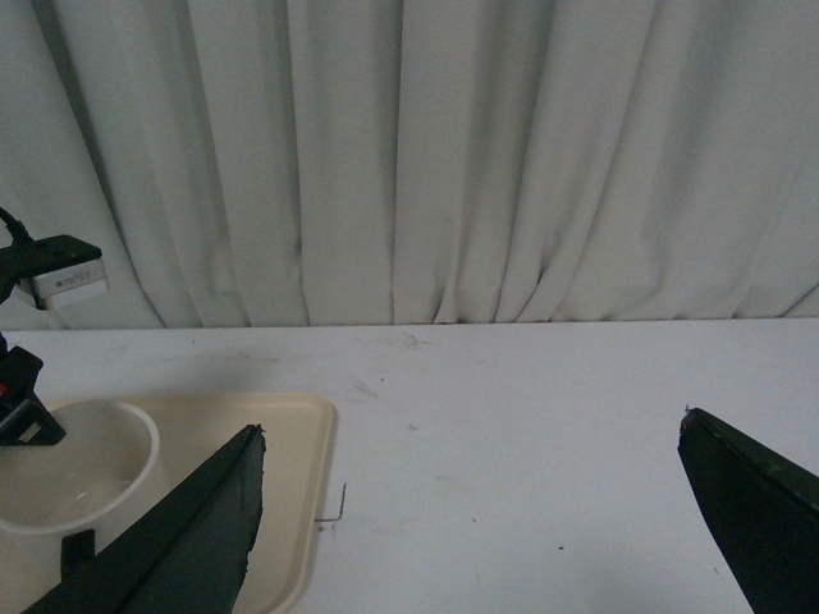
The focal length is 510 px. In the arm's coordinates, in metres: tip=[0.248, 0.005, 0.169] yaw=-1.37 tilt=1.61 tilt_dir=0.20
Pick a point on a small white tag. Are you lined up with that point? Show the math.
Small white tag: at (64, 283)
Where the gripper would land if it went straight down: below the picture
Gap right in the picture ≈ -0.222 m
Gap up in the picture ≈ 0.202 m
Picture right, in the arm's axes = (cos(yaw), sin(yaw)) = (cos(-1.37), sin(-1.37)) = (0.199, -0.980)
Picture up, in the arm's axes = (-sin(yaw), cos(yaw)) = (0.980, 0.199)
Move = gap right * picture right + gap up * picture up = -0.222 * (0.199, -0.980) + 0.202 * (0.980, 0.199) = (0.154, 0.258) m
Target = tip + move = (0.248, 0.005) + (0.154, 0.258) = (0.402, 0.263) m
Distance to move = sqrt(0.154^2 + 0.258^2) = 0.300 m
Lined up (within 0.02 m)? 0.300 >= 0.02, so no
